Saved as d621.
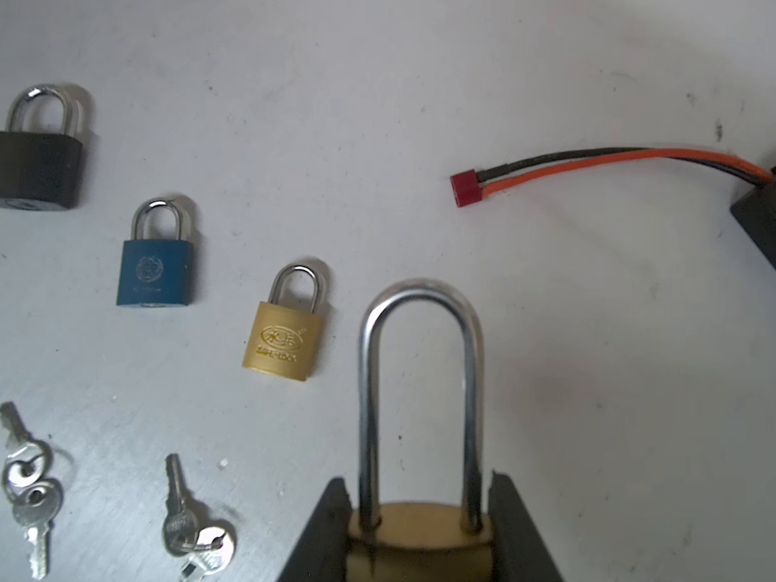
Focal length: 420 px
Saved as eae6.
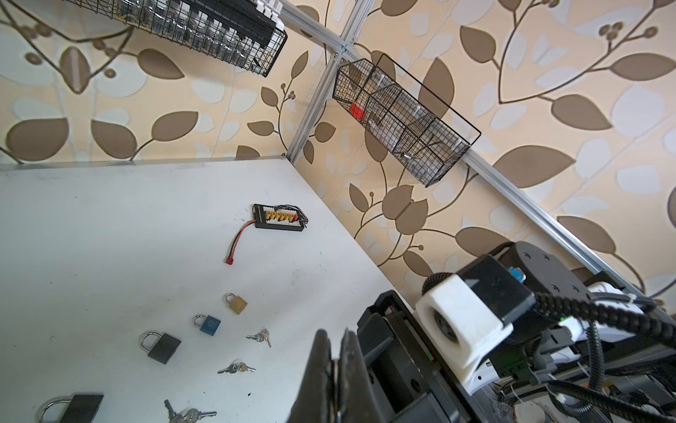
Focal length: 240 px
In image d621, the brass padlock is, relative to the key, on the right.
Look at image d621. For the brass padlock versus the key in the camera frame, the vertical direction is up.
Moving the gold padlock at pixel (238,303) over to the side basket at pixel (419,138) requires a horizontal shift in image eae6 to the right.
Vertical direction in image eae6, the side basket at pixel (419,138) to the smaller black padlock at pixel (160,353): down.
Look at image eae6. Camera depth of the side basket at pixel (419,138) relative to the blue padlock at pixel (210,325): farther.
